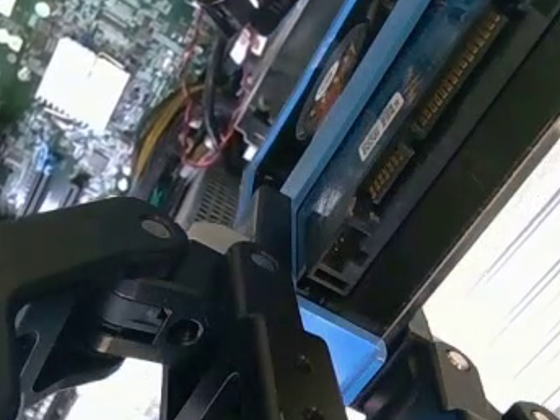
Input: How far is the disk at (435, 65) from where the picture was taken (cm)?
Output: Roughly 11.5 cm.
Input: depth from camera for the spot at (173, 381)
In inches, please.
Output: That's 4.1 in.
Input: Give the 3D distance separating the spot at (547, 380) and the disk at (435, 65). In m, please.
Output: Straight line: 0.476 m.
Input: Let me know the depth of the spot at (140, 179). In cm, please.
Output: I'd say 36.1 cm.
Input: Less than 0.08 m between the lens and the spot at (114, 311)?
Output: No.
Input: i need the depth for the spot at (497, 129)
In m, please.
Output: Looks like 0.111 m.
